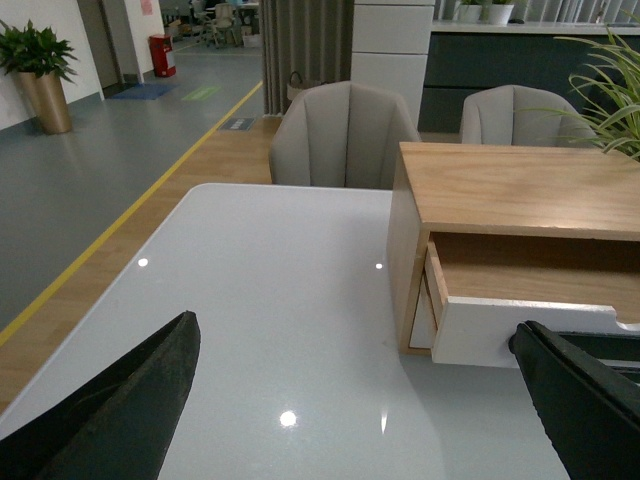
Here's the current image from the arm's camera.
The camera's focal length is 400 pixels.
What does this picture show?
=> Two dark gripper fingers frame a glossy white table with a wooden drawer unit on it, with grey chairs, plants and an office-like space behind.
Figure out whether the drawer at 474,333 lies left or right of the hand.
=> To reach the drawer at 474,333, the hand has to go right.
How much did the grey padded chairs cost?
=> Can't tell from the photo
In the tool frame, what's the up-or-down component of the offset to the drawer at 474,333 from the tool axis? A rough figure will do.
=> The end-effector-frame vertical offset from the gripper line to the drawer at 474,333 comes out to 17 cm down.
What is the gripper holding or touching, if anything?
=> Apparently the open drawer's front
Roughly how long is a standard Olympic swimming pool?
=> An Olympic swimming pool is 50 metres long.
